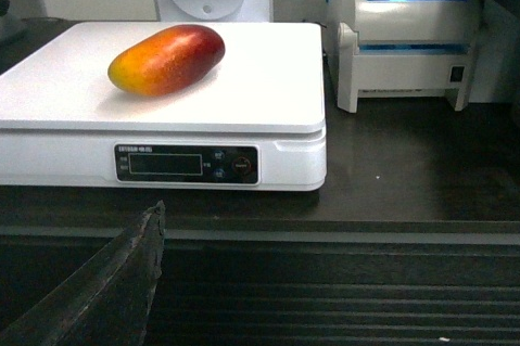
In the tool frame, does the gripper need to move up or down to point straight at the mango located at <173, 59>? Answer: down
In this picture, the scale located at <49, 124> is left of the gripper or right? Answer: left
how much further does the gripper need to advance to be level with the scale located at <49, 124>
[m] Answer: 0.255 m
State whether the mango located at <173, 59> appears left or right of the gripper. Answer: left
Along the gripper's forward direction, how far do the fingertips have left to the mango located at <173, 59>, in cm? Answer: 30.2 cm
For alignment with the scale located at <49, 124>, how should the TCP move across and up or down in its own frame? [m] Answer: left: 0.233 m / down: 0.128 m
